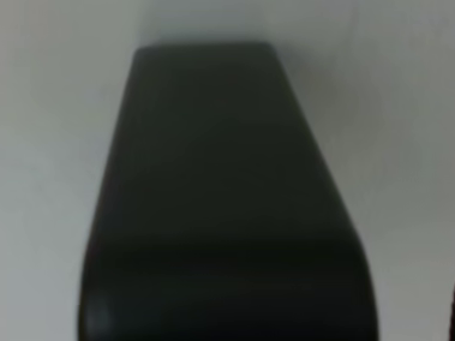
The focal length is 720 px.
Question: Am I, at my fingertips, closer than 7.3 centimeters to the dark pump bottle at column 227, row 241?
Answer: yes

